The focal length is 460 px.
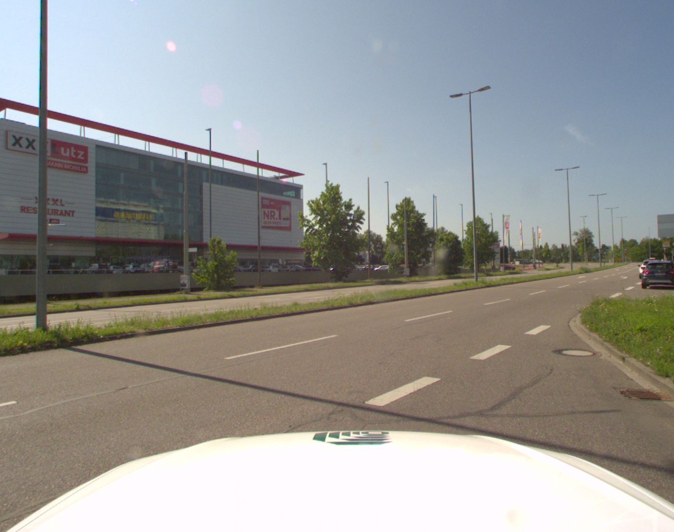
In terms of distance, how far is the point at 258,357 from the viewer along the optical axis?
8.03 metres

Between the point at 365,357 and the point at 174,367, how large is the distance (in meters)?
3.06

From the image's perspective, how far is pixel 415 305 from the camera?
17270mm

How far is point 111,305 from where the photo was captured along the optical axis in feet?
78.0

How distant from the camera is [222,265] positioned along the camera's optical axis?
36.2 m

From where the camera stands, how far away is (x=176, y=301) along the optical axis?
26475 millimetres

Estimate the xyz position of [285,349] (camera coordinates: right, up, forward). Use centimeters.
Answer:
(-96, -153, 866)

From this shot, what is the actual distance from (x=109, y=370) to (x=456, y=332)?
22.8 feet

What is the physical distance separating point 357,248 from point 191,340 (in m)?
37.9

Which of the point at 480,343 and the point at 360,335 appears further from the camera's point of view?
the point at 360,335

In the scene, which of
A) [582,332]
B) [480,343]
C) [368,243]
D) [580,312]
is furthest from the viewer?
[368,243]

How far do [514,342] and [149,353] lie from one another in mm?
6883

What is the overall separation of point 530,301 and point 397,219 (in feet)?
141

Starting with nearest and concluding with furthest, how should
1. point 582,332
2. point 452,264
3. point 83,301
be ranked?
1. point 582,332
2. point 83,301
3. point 452,264

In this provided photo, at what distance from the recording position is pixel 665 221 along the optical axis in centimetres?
1419

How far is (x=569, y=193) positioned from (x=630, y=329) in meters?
49.4

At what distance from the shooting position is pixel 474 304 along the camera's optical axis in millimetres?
17603

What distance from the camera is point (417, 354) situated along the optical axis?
8.01 m

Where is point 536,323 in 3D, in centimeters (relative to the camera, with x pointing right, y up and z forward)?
(505, -142, 1170)

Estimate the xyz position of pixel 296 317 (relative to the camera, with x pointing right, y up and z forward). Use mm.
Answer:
(-1222, -1507, 13947)

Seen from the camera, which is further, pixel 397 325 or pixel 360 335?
pixel 397 325

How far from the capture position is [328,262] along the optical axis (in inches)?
1856

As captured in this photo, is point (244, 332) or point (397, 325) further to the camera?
point (397, 325)
